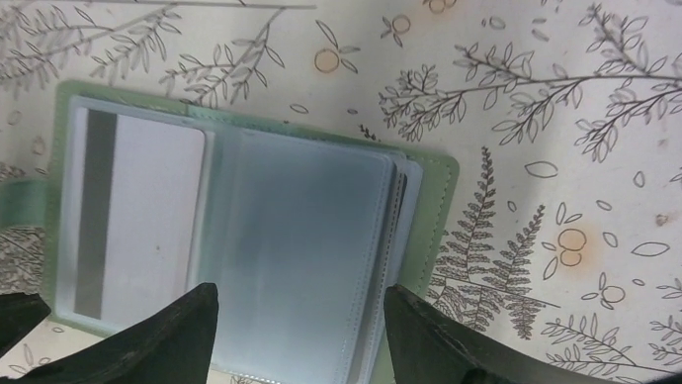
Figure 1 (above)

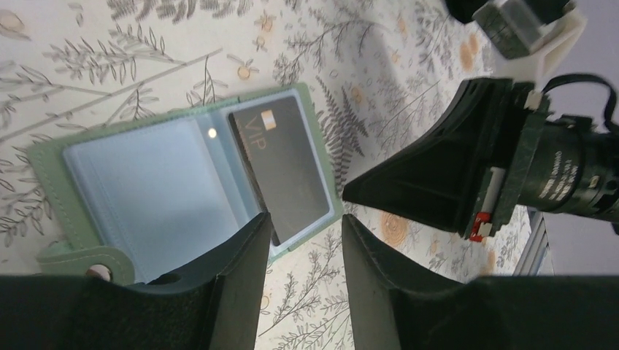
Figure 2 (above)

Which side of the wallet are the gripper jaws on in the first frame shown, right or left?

right

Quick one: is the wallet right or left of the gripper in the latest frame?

left

